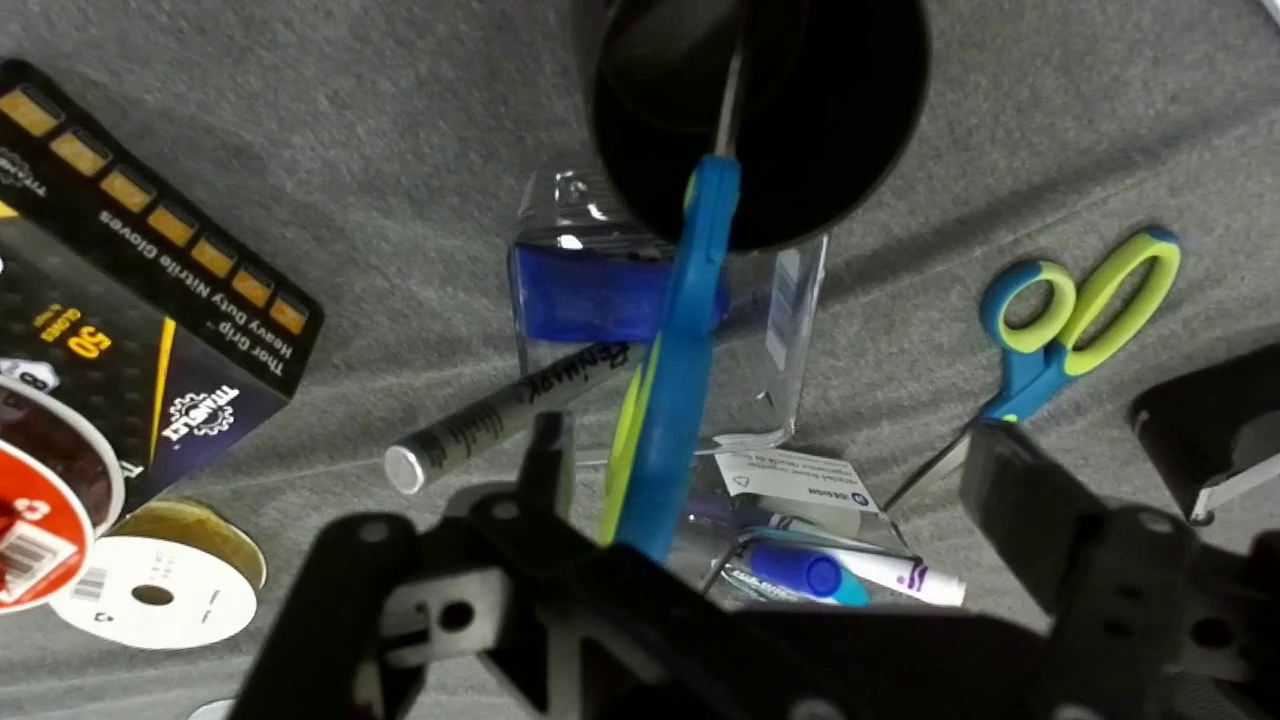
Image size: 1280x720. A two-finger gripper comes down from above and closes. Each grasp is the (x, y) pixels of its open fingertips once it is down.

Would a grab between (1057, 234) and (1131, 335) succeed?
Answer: Yes

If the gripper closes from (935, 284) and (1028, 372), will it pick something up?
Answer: No

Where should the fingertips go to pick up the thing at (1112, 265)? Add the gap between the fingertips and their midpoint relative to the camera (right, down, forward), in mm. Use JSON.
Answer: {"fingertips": [[1092, 232], [1121, 356]], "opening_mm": 88, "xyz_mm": [229, -31, 360]}

